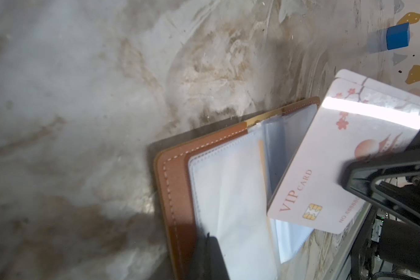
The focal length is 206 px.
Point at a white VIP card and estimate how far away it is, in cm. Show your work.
Location: (326, 172)
Edge pixels: (313, 228), (388, 85)
Apparent size = √((388 - 313)² + (228 - 85)²) = 161 px
Physical size ≈ 9.0 cm
Distance from the camera = focal length · physical size / apparent size = 206 · 9.0 / 161 = 11.5 cm
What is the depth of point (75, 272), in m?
0.069
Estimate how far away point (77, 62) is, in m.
0.067
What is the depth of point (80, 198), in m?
0.069
